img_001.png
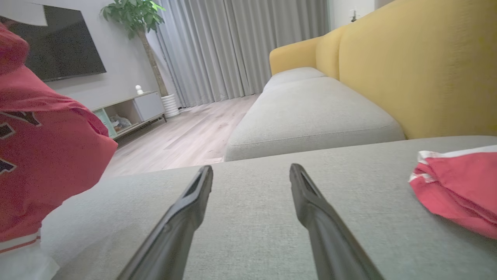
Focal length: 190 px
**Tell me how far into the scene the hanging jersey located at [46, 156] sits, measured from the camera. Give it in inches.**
roughly 7.7in

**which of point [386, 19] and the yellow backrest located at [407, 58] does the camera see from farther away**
point [386, 19]

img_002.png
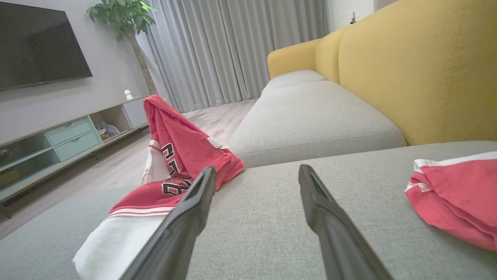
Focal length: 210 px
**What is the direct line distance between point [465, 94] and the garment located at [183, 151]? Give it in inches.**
roughly 23.2in

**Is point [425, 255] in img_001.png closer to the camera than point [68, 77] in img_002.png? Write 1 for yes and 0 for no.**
1

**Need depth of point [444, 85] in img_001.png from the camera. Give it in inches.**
roughly 16.4in

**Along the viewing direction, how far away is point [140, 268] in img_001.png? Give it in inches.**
roughly 2.3in

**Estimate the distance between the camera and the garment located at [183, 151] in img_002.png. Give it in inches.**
roughly 14.2in

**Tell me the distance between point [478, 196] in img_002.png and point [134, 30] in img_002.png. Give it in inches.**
roughly 151.8in

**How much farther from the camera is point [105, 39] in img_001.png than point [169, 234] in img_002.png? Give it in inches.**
94.1in

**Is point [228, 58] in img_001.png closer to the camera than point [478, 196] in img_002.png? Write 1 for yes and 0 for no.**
0

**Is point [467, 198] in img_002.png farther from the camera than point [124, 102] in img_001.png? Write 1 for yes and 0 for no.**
0

